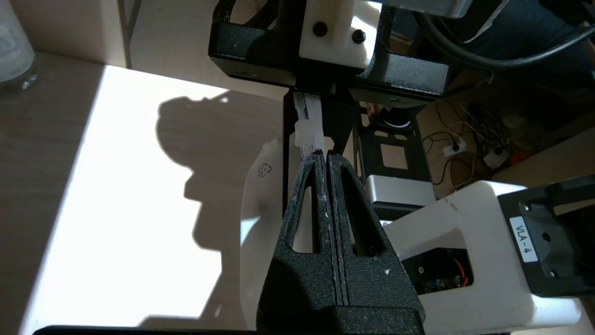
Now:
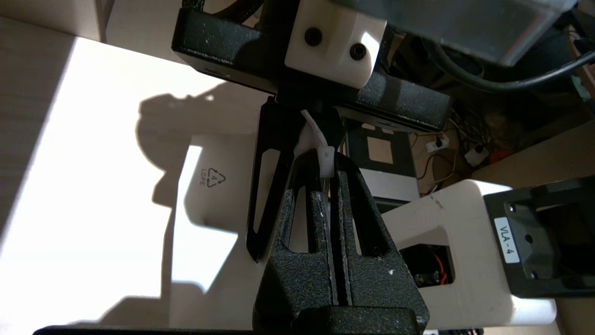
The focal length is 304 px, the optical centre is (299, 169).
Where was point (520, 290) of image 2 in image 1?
[540, 289]
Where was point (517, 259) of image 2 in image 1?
[535, 258]
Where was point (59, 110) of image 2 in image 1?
[93, 131]
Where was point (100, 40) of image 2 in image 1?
[126, 66]
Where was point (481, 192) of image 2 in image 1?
[495, 193]
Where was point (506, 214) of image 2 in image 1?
[521, 213]
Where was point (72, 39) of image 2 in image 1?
[102, 67]
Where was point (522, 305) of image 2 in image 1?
[543, 304]
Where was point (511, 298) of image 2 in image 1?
[531, 297]
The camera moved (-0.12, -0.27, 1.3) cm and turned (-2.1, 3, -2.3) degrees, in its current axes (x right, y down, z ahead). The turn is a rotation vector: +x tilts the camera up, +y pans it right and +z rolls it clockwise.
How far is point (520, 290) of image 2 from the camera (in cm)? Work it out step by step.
In image 1: (540, 289)
Lens distortion: small
Corrected for the turn = (540, 289) rotated by (2.1, -3, 2.3) degrees = (508, 281)
Shift in x = 508 − 520 = -12 px
Pixels from centre = 508 − 299 = 209 px
Depth = (focal length × move right − pixels from centre × move ahead) ÷ shift = (304 × (-0.12) − 209 × 1.3) ÷ (-12) = (-36.48 − 271.7) ÷ (-12) = -308.18 ÷ (-12) = 25.7 cm
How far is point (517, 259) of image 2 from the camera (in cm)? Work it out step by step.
In image 1: (535, 258)
Lens distortion: small
Corrected for the turn = (535, 258) rotated by (2.1, -3, 2.3) degrees = (505, 252)
Shift in x = 505 − 517 = -12 px
Pixels from centre = 505 − 299 = 206 px
Depth = (focal length × move right − pixels from centre × move ahead) ÷ shift = (304 × (-0.12) − 206 × 1.3) ÷ (-12) = (-36.48 − 267.8) ÷ (-12) = -304.28 ÷ (-12) = 25.4 cm
